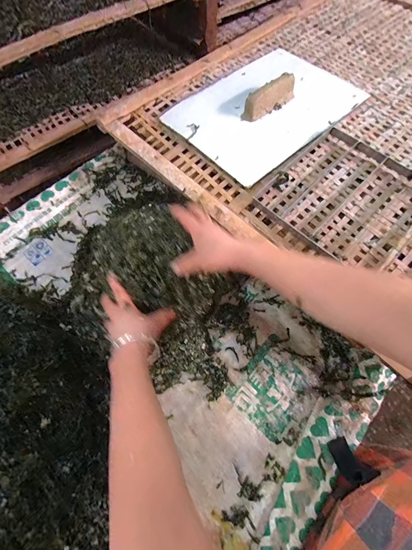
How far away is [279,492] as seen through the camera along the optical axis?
405 mm

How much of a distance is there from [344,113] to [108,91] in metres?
0.679

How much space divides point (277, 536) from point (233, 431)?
14.2 centimetres

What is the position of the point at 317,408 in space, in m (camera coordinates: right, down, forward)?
(0.193, 0.232, 0.452)

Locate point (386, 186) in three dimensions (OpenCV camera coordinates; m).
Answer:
(0.340, -0.165, 0.488)

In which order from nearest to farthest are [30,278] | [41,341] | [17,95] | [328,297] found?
[328,297], [41,341], [30,278], [17,95]

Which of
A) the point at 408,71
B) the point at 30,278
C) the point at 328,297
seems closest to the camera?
the point at 328,297

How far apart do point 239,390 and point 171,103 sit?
64.2 cm

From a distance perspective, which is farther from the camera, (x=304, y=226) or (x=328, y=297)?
(x=304, y=226)

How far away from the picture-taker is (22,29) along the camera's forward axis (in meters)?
0.601

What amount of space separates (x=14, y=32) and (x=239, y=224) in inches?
27.35

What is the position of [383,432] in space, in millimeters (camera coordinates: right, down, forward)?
(699, 619, 1024)

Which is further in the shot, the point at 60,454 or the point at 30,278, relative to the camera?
the point at 30,278

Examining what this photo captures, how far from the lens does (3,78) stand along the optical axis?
807 mm

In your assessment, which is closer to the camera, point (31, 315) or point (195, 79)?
point (31, 315)

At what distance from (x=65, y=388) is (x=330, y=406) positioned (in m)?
0.448

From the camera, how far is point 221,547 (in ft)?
1.264

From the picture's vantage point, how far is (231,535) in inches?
15.50

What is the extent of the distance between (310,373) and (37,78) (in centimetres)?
112.1

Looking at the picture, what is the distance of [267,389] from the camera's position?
0.481 m

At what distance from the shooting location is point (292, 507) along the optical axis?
1.267ft

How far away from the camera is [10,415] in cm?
38.0

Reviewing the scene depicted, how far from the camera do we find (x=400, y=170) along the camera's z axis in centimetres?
49.2
